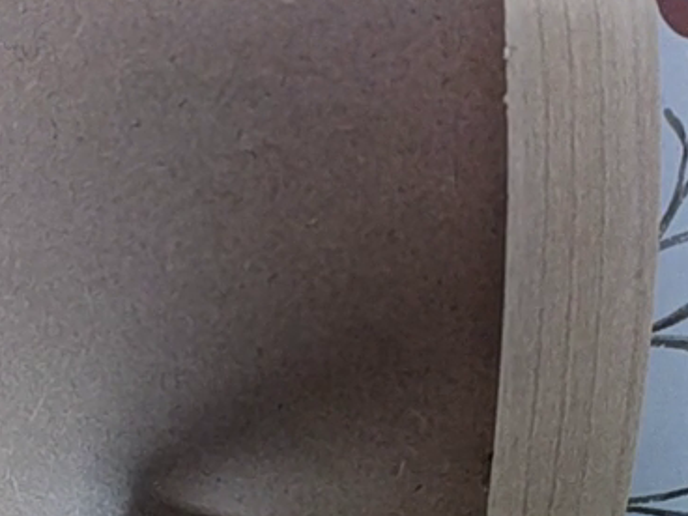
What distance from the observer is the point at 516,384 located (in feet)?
0.271

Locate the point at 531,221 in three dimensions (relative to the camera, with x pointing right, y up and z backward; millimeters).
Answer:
(25, 5, -81)

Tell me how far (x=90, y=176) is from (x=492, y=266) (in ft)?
0.223

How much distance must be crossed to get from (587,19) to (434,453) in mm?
65

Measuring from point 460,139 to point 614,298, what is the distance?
0.099 feet

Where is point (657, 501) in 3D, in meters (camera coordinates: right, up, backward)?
(0.052, -0.040, -0.092)

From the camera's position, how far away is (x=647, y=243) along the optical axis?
7.7 cm

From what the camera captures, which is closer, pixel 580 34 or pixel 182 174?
pixel 580 34

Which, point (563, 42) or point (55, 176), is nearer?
point (563, 42)

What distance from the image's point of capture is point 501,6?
0.272 feet

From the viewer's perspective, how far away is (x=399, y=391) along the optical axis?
0.092 m

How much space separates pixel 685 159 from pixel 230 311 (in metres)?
0.074

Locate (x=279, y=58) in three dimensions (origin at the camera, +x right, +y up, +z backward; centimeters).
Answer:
(-1.0, 3.0, -9.3)

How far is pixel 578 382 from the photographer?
8.1 centimetres

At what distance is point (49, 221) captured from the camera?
107 mm

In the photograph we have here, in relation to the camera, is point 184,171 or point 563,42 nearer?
point 563,42

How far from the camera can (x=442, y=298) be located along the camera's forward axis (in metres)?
0.089

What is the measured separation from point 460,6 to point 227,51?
36 mm

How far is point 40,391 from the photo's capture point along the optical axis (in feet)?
0.361

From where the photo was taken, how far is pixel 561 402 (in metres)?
0.082
